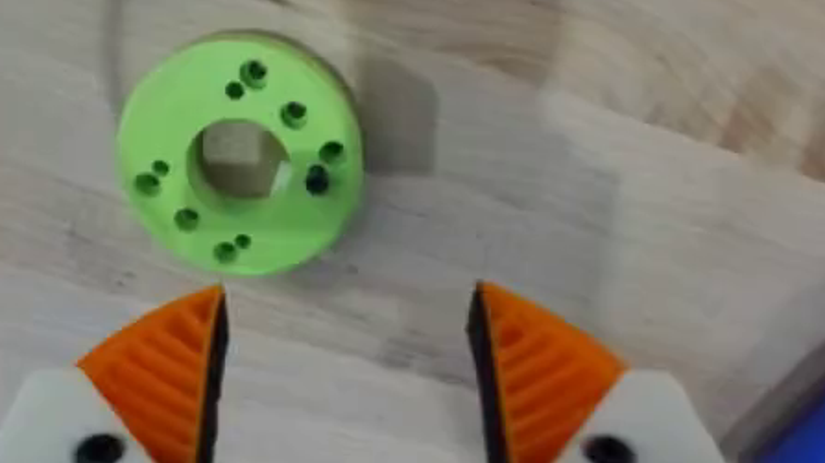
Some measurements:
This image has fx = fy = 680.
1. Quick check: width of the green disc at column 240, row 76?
8.6 centimeters
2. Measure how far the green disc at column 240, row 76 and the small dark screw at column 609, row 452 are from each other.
16.8 centimeters
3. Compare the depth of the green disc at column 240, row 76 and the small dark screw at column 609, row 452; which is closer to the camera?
The small dark screw
